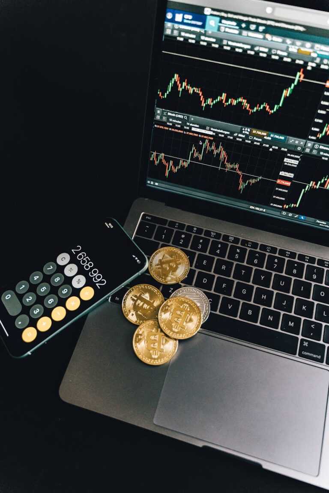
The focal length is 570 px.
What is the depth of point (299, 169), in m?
0.517
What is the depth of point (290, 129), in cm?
49.5
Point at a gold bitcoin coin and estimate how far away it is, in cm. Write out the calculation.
Position in the image: (153, 344)
Edges: (137, 327), (168, 360)
Span in the image = sqrt((168 - 137)^2 + (360 - 327)^2) = 45 px
Physical span: about 4.0 cm
Depth = focal length * physical span / span in the image = 570 * 4.0 / 45 = 50.7 cm
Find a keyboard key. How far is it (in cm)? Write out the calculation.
Position in the image: (252, 334)
Edges: (207, 321), (296, 346)
Span in the image = sqrt((296 - 207)^2 + (346 - 321)^2) = 92 px
Physical span: about 8.4 cm
Depth = focal length * physical span / span in the image = 570 * 8.4 / 92 = 52.0 cm
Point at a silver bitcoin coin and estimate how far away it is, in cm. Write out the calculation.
Position in the image: (195, 298)
Edges: (179, 287), (209, 311)
Span in the image = sqrt((209 - 179)^2 + (311 - 287)^2) = 38 px
Physical span: about 3.5 cm
Depth = focal length * physical span / span in the image = 570 * 3.5 / 38 = 52.5 cm
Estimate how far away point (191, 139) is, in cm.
52.0
